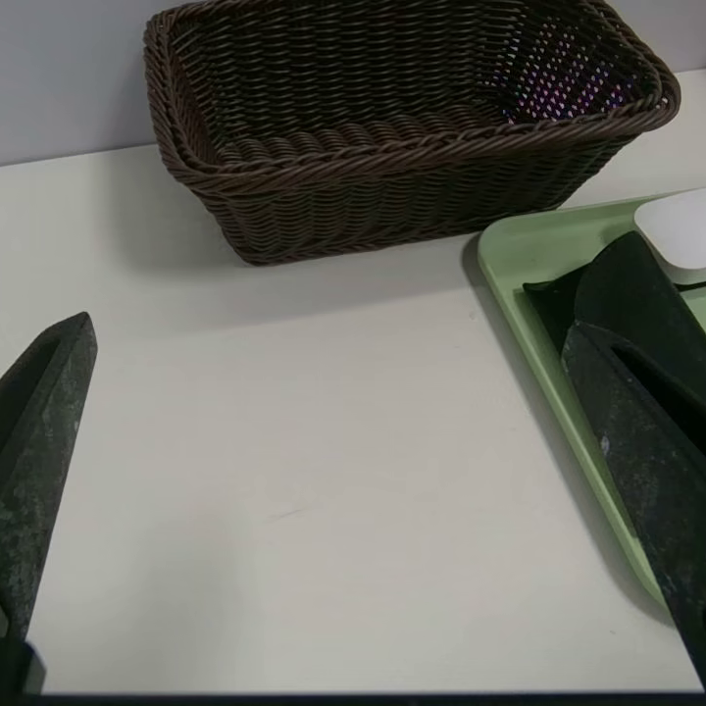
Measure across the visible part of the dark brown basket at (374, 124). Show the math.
Real span: about 26.7 cm
Edges: (155, 132), (641, 132)
Apparent span = 641 - 155 = 486 px
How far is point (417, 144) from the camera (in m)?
0.332
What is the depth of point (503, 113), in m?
0.494
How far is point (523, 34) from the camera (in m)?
0.464
